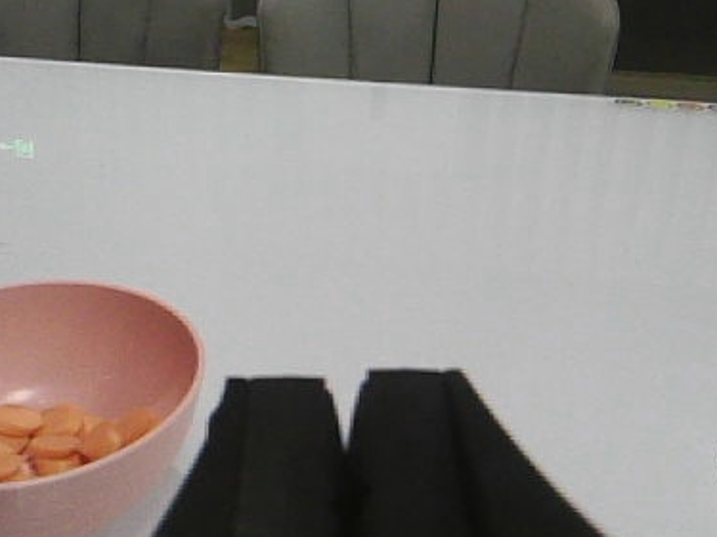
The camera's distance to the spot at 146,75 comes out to 0.885 m.
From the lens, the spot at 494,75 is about 1.269 m away.
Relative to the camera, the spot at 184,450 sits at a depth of 0.406 m.
